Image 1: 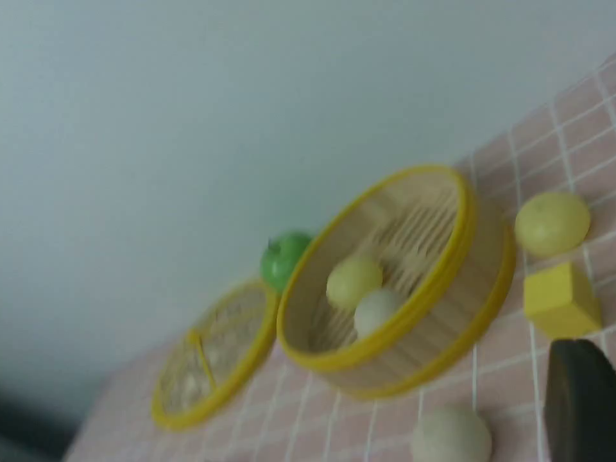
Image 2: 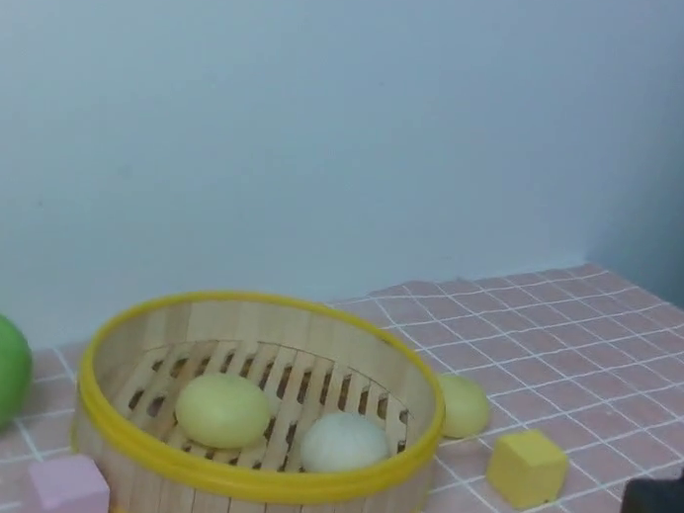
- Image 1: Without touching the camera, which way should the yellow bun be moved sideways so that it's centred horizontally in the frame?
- Left
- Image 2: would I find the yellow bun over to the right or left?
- Left
